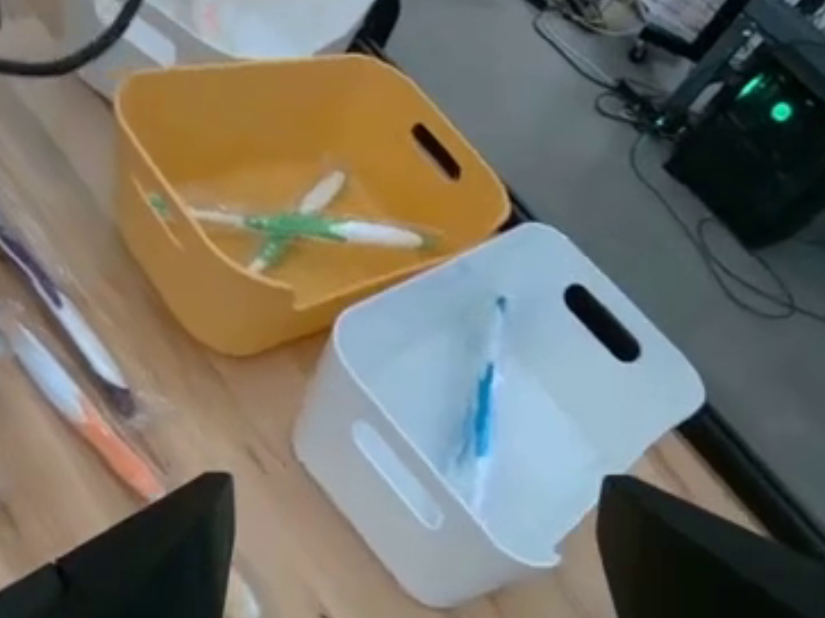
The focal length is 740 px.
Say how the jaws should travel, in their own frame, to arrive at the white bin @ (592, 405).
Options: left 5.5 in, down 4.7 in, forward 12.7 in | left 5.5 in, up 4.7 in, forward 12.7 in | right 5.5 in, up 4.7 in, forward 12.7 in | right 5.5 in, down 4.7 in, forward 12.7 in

right 5.5 in, down 4.7 in, forward 12.7 in

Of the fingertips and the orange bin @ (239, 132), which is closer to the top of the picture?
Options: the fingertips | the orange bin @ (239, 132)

the orange bin @ (239, 132)

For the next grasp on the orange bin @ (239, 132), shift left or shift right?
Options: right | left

left

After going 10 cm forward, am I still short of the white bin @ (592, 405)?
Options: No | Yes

Yes

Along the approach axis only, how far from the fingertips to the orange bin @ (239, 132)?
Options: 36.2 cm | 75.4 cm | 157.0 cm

36.2 cm

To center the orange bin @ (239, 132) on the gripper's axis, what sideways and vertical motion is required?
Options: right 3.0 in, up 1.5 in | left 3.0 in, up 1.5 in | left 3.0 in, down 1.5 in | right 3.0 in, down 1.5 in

left 3.0 in, up 1.5 in

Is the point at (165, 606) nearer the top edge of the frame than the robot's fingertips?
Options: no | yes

no

